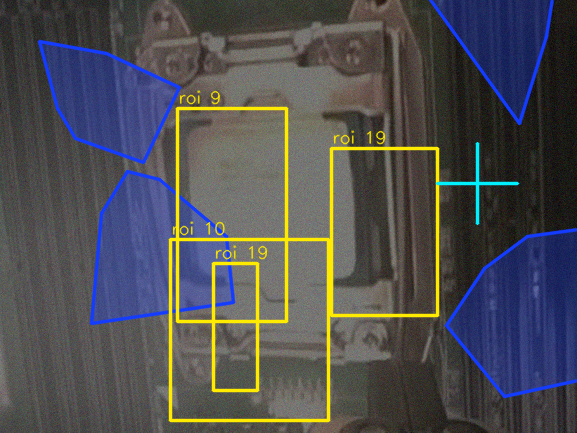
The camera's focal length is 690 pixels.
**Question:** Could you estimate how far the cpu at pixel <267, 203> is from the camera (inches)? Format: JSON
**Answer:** {"value_in": 6.6}

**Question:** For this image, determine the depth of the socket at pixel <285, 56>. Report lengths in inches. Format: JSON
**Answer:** {"value_in": 6.3}

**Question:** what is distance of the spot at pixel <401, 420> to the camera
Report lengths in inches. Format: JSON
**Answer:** {"value_in": 4.9}

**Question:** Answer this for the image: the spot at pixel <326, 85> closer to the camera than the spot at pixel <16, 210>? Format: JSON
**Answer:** {"value": true}

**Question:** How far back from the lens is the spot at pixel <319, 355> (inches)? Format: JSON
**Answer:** {"value_in": 7.0}

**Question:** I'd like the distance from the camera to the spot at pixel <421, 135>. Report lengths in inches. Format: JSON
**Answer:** {"value_in": 6.2}

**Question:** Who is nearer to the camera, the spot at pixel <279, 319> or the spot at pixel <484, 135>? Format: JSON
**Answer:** {"value": "spot at pixel <484, 135>"}

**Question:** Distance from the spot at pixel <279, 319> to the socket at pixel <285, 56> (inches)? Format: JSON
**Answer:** {"value_in": 2.6}

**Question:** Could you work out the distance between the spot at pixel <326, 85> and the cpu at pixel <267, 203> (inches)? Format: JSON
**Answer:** {"value_in": 1.3}

